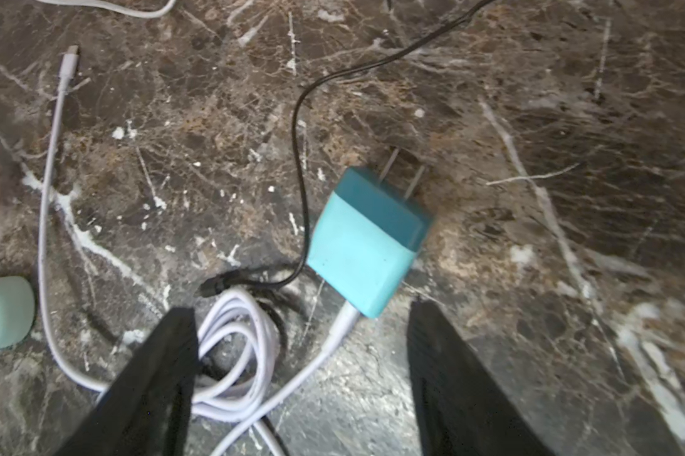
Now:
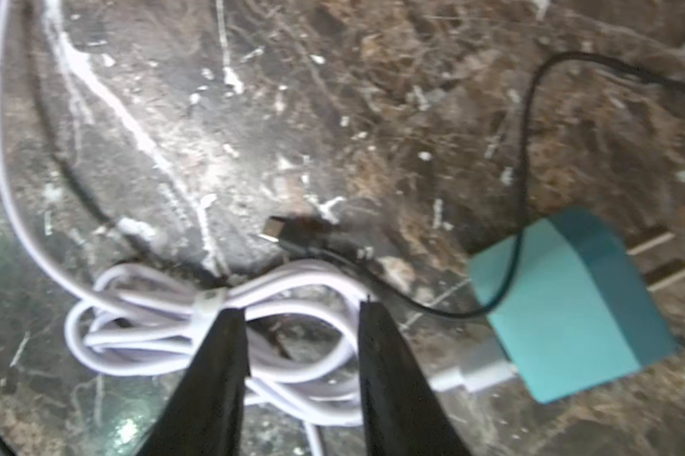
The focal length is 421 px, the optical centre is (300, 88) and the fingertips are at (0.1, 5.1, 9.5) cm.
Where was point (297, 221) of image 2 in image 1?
[217, 277]
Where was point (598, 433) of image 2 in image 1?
[482, 349]
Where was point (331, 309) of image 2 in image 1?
[237, 321]
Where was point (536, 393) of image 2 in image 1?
[362, 310]
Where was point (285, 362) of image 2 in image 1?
[217, 381]
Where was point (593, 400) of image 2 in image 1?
[462, 317]
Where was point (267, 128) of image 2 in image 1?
[184, 222]
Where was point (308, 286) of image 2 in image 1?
[225, 315]
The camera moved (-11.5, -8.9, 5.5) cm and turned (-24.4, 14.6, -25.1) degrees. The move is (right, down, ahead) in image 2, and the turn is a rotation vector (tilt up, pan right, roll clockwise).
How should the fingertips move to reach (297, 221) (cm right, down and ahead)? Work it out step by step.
Match in image 1: (217, 277)
Lens distortion: small
Corrected for the turn = (217, 277) rotated by (24.4, -14.6, 25.1) degrees = (72, 22)
Disparity in x = 72 - 297 = -225 px
Pixels from centre = 72 - 300 = -228 px
Depth = (focal length * move right - pixels from centre * move ahead) / disparity = (421 * (-11.5) - (-228) * 5.5) / (-225) = (-4841.5 - (-1254)) / (-225) = -3587.5 / (-225) = 15.9 cm
Right of the camera ≈ -0.1 cm
Down from the camera ≈ 4.7 cm
Offset = (right, down, depth) - fingertips = (-0.1, 4.7, 15.9) - (0.1, 5.1, 9.5) = (-0.2, -0.4, 6.4) cm
Between the fingers? no
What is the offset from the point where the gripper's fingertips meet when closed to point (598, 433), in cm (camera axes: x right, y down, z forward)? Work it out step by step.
Match in image 1: (482, 349)
Lens distortion: small
Corrected for the turn = (482, 349) rotated by (24.4, -14.6, 25.1) degrees = (282, 160)
Disparity in x = 282 - 598 = -316 px
Pixels from centre = 282 - 300 = -18 px
Depth = (focal length * move right - pixels from centre * move ahead) / disparity = (421 * (-11.5) - (-18) * 5.5) / (-316) = (-4841.5 - (-99)) / (-316) = -4742.5 / (-316) = 15.0 cm
Right of the camera ≈ 10.6 cm
Down from the camera ≈ 11.5 cm
Offset = (right, down, depth) - fingertips = (10.6, 11.5, 15.0) - (0.1, 5.1, 9.5) = (10.5, 6.4, 5.5) cm
Between the fingers? no
